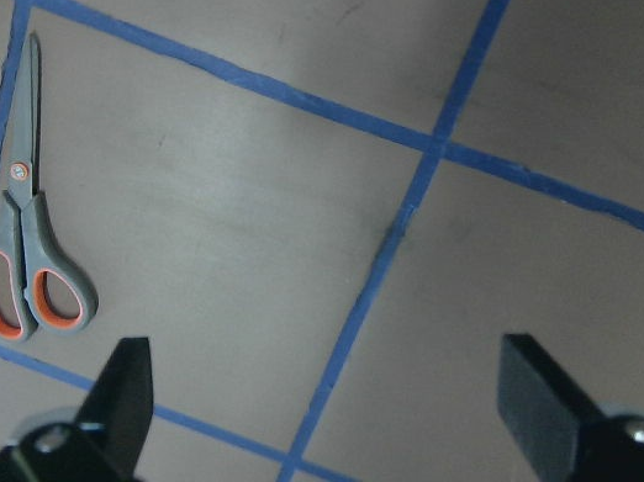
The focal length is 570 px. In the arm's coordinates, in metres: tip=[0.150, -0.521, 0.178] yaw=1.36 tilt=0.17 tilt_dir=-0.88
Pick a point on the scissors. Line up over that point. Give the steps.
Scissors: at (22, 242)
Where the gripper would land: (331, 212)
Offset right in the picture ≈ -0.192 m
Offset up in the picture ≈ -0.024 m
Picture right, in the arm's axes = (cos(yaw), sin(yaw)) = (cos(1.36), sin(1.36)) = (0.209, 0.978)
Picture up, in the arm's axes = (-sin(yaw), cos(yaw)) = (-0.978, 0.209)
Move = offset right × picture right + offset up × picture up = -0.192 × (0.209, 0.978) + (-0.024) × (-0.978, 0.209) = (-0.017, -0.193) m
New position = tip + move = (0.150, -0.521) + (-0.017, -0.193) = (0.133, -0.714) m
Length of the move = √((-0.017)² + (-0.193)²) = 0.194 m
Already lined up (within 0.02 m)? 0.194 ≥ 0.02, so no
